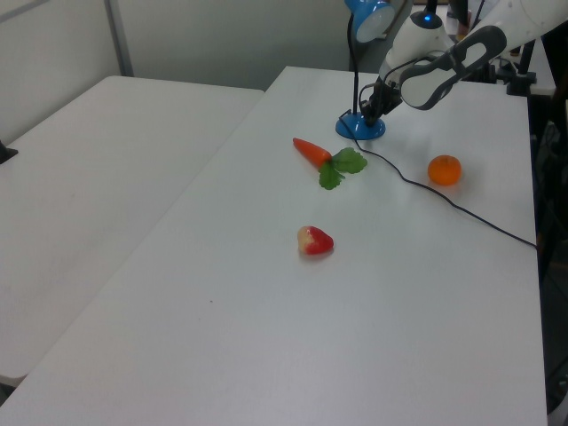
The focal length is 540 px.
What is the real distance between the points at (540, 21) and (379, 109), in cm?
47.9
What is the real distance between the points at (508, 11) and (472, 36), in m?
0.072
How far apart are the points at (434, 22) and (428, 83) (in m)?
0.148
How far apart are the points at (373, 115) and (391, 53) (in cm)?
20.5
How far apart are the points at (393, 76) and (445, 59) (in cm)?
19.9
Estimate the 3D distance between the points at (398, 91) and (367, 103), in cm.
8.9
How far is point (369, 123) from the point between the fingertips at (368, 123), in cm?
1.8
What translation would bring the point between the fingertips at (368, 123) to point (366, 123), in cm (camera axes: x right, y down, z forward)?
-0.8, 0.3, -1.9
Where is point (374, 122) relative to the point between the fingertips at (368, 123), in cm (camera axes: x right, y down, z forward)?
1.2, 0.0, -1.7
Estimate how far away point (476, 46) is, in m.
1.028
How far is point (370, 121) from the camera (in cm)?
144.5
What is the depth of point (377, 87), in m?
1.330
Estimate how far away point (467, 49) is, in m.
1.040
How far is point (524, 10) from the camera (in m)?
0.969
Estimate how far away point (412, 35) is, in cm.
116.8
